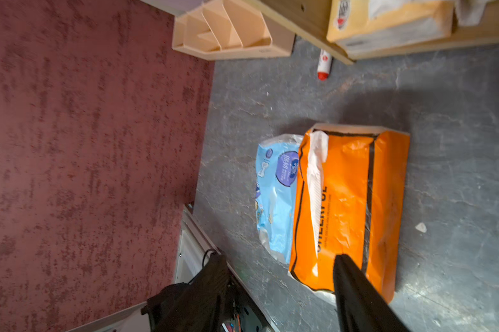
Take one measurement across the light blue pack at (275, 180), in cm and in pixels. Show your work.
Physical size ~ 15.6 cm
Edges: (268, 251), (280, 135)
Size in the image = sqrt((280 - 268)**2 + (251 - 135)**2) = 117 px
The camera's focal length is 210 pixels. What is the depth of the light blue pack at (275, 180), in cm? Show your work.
Depth = focal length * physical size / size in the image = 210 * 15.6 / 117 = 28.0 cm
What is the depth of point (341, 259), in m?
0.088
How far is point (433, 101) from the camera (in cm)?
20.6
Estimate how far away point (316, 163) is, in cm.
19.3
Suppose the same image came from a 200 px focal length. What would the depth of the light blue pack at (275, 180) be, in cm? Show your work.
Depth = focal length * physical size / size in the image = 200 * 15.6 / 117 = 26.7 cm
